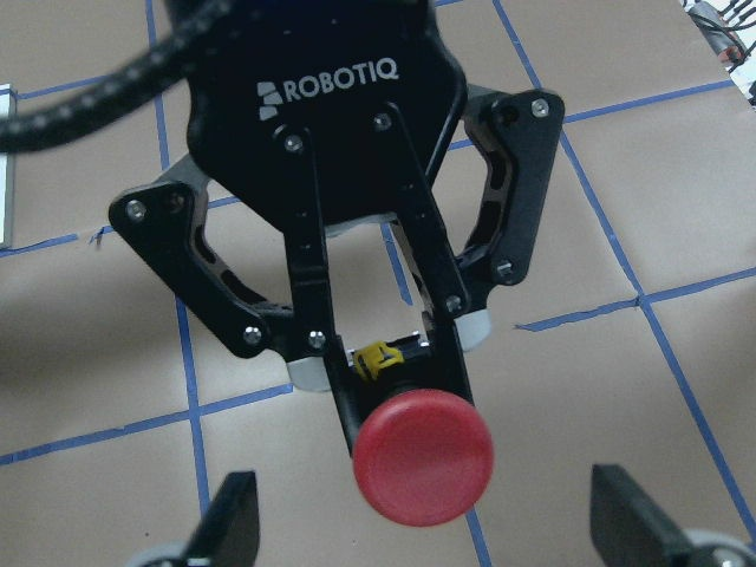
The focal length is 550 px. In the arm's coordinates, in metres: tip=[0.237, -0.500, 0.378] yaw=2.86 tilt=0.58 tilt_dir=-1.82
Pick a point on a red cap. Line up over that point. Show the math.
Red cap: pixel (423, 448)
Where the gripper would land: (420, 481)
Offset right in the picture ≈ 0.000 m
Offset up in the picture ≈ 0.006 m
Picture right, in the arm's axes = (cos(yaw), sin(yaw)) = (cos(2.86), sin(2.86)) = (-0.961, 0.278)
Picture up, in the arm's axes = (-sin(yaw), cos(yaw)) = (-0.278, -0.961)
Move = offset right × picture right + offset up × picture up = 0.000 × (-0.961, 0.278) + 0.006 × (-0.278, -0.961) = (-0.002, -0.006) m
New position = tip + move = (0.237, -0.500) + (-0.002, -0.006) = (0.235, -0.506) m
Distance to move = √((-0.002)² + (-0.006)²) = 0.006 m
Already lined up (within 0.02 m)? 0.006 < 0.02, so yes
